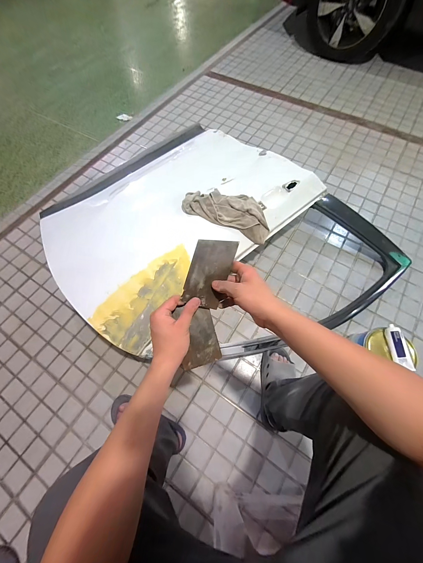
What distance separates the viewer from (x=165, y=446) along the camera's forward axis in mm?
601

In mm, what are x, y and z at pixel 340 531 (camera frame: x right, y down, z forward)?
(181, 353, 317)

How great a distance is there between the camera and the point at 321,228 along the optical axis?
1218mm

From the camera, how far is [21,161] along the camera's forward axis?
1.743 m

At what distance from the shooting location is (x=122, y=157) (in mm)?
1502

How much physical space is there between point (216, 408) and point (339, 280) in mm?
799

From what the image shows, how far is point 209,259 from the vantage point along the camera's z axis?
410 millimetres

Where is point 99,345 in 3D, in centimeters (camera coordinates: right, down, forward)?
(-47.0, 27.1, 94.6)

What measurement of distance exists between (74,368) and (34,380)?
15.2cm

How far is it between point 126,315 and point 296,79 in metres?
2.461

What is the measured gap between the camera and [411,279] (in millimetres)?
1094

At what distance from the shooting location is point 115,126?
1.859 m

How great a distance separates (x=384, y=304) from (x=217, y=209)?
87.5cm

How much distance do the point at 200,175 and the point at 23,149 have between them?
1.715 metres

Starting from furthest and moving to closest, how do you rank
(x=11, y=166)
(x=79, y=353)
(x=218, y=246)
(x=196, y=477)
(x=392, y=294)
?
(x=11, y=166), (x=392, y=294), (x=79, y=353), (x=196, y=477), (x=218, y=246)

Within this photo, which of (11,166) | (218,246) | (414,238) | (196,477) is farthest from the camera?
(11,166)

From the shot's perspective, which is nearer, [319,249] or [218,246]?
[218,246]

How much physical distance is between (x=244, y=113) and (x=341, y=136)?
0.723 meters

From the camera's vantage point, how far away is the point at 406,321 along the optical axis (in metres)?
1.015

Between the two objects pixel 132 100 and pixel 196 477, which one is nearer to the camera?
pixel 196 477

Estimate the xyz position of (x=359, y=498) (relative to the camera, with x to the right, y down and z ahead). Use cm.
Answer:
(21.3, 31.4, 32.5)

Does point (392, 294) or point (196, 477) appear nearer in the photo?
point (196, 477)

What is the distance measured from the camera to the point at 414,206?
1310 millimetres
